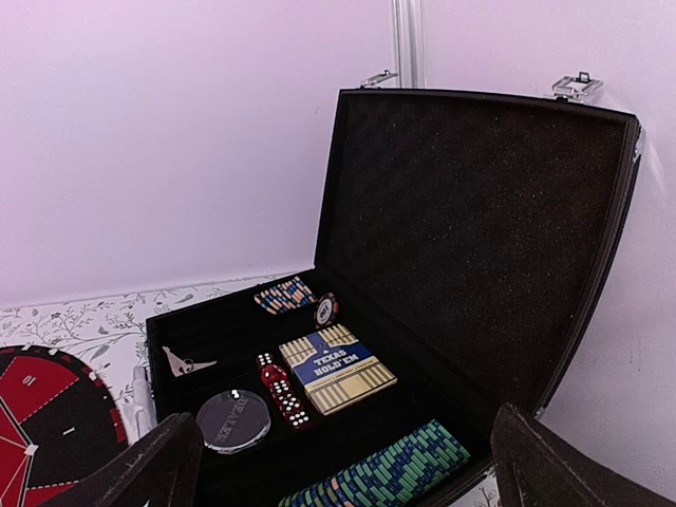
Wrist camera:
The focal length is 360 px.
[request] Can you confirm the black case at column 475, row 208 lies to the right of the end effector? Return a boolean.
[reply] true
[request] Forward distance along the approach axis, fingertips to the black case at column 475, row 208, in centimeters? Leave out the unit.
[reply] 15.9
